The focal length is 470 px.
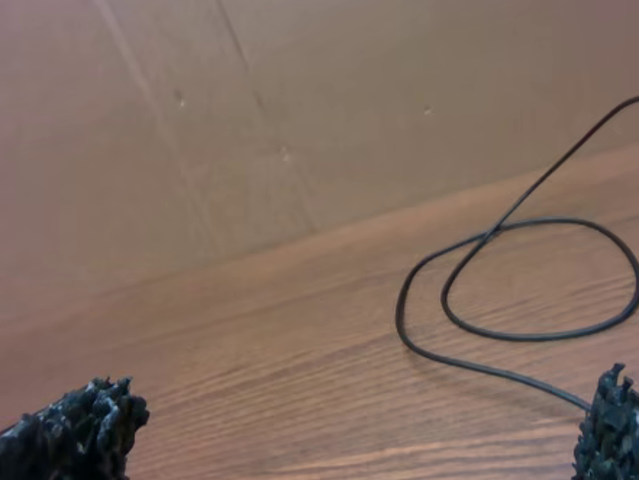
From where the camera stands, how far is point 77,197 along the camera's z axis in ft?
2.309

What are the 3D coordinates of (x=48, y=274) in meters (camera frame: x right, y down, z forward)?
(-0.420, 0.054, 0.773)

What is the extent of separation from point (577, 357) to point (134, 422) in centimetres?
29.8

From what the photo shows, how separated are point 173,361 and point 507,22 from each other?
0.521 metres

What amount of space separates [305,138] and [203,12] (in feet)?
0.614

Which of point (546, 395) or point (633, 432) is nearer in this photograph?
point (633, 432)

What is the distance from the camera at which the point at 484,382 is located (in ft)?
1.052

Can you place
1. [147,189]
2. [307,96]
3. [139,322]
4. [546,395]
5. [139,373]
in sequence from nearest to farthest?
[546,395] → [139,373] → [307,96] → [139,322] → [147,189]

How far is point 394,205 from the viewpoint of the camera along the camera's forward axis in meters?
0.630

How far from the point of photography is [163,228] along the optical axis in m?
0.703

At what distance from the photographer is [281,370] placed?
0.423m

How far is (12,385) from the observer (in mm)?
606

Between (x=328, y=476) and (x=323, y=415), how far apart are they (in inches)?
2.09

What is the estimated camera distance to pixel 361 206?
0.639 m

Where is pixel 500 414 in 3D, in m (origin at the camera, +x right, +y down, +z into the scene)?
(0.117, 0.112, 0.292)

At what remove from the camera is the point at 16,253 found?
0.764 meters

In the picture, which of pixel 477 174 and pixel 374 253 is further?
pixel 477 174

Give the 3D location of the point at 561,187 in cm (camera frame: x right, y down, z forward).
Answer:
(27.6, -6.0, 51.1)

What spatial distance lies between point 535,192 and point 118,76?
53.4 cm

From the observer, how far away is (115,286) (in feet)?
2.502

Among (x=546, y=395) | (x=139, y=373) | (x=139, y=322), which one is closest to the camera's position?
(x=546, y=395)

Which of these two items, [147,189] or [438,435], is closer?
[438,435]

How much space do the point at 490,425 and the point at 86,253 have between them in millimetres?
653
